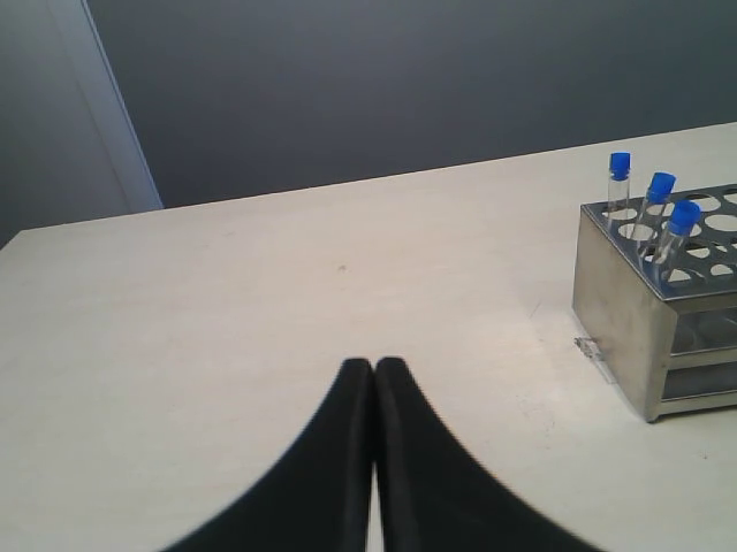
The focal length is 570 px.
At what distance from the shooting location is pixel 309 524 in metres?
0.062

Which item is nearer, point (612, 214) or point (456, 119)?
point (612, 214)

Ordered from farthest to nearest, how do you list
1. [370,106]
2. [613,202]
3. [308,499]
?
[370,106] > [613,202] > [308,499]

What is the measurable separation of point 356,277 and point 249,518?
45.4 cm

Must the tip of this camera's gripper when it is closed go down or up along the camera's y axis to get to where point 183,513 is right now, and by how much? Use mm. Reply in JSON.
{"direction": "down", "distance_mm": 116}

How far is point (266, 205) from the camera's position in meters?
0.693

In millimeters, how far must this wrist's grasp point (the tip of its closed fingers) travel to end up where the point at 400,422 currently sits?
32

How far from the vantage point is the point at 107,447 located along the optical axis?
0.375 metres

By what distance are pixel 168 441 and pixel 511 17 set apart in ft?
2.287

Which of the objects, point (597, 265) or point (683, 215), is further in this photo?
point (597, 265)

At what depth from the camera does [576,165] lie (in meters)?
0.672

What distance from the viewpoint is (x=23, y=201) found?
0.917 meters

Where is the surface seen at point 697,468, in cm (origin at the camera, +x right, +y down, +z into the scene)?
(17.5, 11.5, 30.3)

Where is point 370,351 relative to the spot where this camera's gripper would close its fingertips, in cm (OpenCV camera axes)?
(0.1, 4.3, 30.3)

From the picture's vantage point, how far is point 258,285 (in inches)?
20.84

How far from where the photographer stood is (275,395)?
0.396 metres

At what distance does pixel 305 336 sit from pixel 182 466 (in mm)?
134

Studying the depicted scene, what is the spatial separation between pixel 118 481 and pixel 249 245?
11.56 inches

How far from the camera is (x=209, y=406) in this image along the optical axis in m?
0.396

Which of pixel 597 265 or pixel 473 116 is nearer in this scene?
pixel 597 265

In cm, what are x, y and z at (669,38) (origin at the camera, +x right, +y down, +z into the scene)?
(43.0, -30.1, 81.2)

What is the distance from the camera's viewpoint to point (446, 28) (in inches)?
31.35

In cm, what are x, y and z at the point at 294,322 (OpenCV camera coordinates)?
(-6.0, 6.0, 46.8)

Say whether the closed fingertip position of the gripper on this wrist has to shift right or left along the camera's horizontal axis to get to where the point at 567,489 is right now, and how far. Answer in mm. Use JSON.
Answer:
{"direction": "right", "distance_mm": 105}

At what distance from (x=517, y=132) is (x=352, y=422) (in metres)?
0.849

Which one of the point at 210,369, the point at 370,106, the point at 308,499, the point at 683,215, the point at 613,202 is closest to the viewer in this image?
the point at 308,499

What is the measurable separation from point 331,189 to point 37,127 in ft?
1.580
